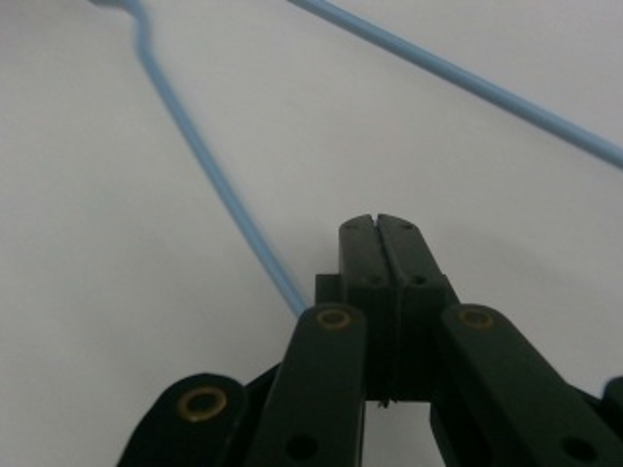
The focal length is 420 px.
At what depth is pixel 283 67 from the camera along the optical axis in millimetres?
151

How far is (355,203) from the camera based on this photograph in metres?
0.136

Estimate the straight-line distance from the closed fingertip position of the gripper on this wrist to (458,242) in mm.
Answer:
34

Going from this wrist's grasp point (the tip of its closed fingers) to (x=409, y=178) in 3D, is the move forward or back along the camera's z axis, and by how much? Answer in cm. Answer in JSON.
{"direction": "forward", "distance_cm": 2.3}

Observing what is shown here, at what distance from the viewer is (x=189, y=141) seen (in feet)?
0.491

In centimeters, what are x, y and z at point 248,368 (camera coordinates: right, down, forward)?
(-1.9, 4.1, 13.0)

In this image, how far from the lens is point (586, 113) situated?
0.131 m

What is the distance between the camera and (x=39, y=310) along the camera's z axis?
0.473 feet

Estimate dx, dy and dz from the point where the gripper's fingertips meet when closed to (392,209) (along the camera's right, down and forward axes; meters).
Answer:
(0.010, -0.014, 0.022)

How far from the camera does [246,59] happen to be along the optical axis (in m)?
0.154

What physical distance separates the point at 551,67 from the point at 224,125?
0.112 meters

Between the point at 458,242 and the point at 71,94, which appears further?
the point at 71,94

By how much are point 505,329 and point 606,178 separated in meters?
0.093

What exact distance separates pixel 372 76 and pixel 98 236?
0.108 meters

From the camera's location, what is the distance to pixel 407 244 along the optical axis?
8.7cm

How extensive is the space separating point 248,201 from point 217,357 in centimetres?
5.0

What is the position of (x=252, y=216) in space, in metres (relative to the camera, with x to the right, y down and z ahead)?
(-0.019, -0.005, 0.140)

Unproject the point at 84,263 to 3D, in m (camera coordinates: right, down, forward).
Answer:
(-0.075, 0.010, 0.145)

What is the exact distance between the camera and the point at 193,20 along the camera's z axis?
0.161m

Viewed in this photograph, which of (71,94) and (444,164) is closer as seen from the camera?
(444,164)

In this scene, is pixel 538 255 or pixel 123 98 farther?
pixel 123 98

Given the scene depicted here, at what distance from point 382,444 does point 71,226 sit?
0.123 metres

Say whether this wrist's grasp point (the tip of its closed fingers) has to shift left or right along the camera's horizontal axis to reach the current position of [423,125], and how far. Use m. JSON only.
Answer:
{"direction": "right", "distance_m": 0.022}

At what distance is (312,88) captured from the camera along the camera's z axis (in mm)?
147

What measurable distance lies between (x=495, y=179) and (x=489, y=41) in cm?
5.0
